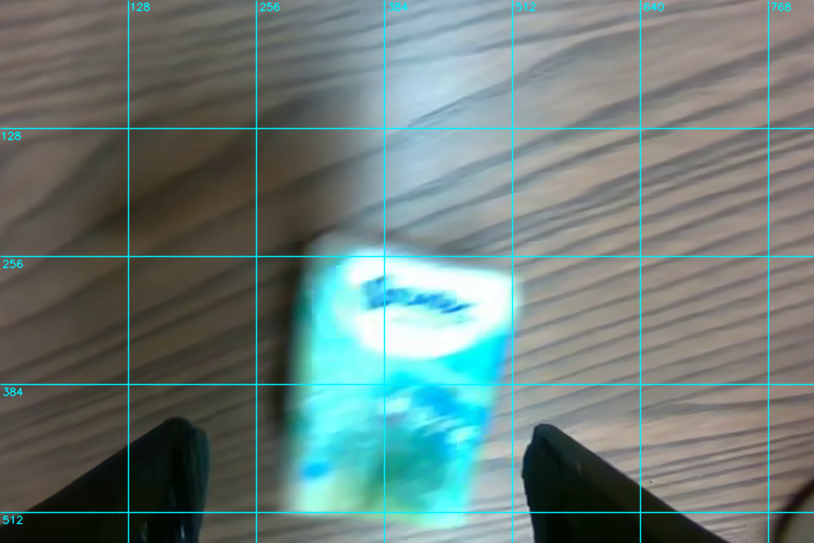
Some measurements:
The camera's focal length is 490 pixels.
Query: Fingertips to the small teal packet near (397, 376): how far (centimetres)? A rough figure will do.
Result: 3
